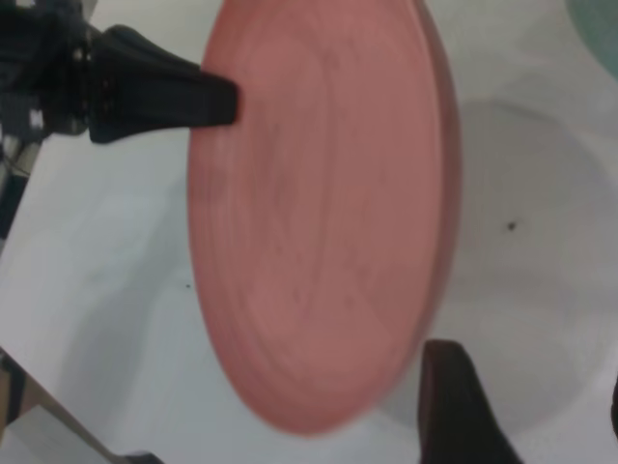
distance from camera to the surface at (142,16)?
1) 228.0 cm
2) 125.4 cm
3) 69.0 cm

3

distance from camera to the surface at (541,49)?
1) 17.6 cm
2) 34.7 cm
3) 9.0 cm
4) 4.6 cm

2

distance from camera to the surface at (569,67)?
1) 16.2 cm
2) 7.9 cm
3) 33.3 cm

3

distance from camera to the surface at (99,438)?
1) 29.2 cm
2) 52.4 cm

2

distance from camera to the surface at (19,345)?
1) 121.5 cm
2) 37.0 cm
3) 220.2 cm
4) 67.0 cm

4

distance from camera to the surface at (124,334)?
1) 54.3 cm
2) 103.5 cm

1

